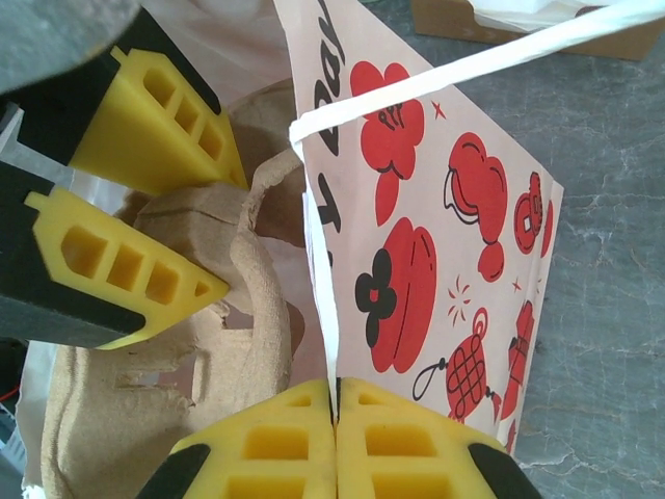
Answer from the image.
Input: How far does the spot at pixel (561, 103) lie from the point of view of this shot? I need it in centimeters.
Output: About 35.6 cm.
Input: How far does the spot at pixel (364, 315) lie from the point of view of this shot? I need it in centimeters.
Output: About 11.9 cm.
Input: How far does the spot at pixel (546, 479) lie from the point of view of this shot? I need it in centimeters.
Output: About 30.3 cm.
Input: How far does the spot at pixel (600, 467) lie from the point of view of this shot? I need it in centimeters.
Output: About 29.4 cm.
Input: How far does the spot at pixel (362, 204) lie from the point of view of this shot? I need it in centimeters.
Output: About 11.6 cm.
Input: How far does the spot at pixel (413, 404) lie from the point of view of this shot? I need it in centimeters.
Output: About 7.6 cm.
